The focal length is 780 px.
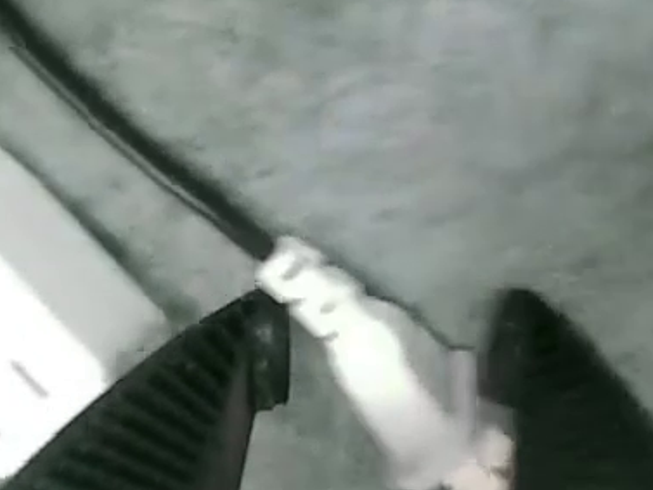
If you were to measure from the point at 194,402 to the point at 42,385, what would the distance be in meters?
0.029

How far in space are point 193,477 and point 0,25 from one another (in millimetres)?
68

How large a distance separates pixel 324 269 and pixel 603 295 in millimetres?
45

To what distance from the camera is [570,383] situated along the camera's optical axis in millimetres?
105

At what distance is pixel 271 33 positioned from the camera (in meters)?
0.108

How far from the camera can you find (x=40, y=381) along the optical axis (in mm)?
118

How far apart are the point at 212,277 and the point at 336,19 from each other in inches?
1.93

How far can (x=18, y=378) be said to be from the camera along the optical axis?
0.389ft

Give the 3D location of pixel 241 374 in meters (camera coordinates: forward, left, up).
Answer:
(0.113, 0.012, -0.018)

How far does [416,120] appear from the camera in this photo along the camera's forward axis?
114 mm

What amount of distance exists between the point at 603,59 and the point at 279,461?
3.69 inches

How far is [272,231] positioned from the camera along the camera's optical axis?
12.6 centimetres

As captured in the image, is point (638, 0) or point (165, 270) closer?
point (638, 0)

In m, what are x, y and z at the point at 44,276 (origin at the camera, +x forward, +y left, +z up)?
(0.116, 0.041, -0.004)

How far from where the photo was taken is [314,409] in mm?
145

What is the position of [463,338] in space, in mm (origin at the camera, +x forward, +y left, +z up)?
(134, -23, -16)

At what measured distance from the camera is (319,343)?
136 mm

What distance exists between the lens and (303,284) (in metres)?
0.125

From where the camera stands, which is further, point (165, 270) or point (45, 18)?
point (165, 270)

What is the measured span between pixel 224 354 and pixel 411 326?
32 millimetres

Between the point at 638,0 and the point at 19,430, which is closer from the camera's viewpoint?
the point at 638,0
